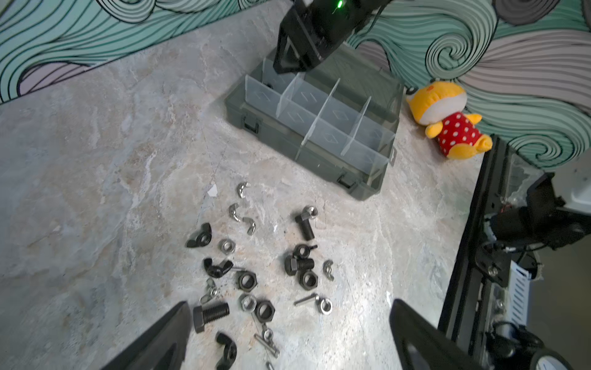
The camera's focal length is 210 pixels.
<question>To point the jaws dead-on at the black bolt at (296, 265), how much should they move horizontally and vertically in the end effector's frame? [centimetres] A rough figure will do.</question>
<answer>Right by 1 cm and down by 13 cm.</answer>
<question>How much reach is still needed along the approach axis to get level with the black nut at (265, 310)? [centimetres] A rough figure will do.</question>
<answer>Around 12 cm.</answer>
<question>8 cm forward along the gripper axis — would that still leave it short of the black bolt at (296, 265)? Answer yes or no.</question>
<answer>Yes.</answer>
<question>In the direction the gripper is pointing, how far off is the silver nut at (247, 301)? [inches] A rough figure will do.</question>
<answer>Around 5 in.</answer>
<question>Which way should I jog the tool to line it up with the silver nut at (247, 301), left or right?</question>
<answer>Left.</answer>
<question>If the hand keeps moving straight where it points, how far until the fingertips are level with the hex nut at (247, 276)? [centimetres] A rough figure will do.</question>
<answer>Around 14 cm.</answer>
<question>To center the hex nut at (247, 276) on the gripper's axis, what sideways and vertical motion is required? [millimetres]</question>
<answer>Left by 62 mm and down by 144 mm.</answer>
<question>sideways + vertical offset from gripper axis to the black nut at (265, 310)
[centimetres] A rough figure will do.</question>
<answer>Left by 3 cm and down by 17 cm.</answer>
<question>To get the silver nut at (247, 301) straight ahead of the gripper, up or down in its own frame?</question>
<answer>Down.</answer>
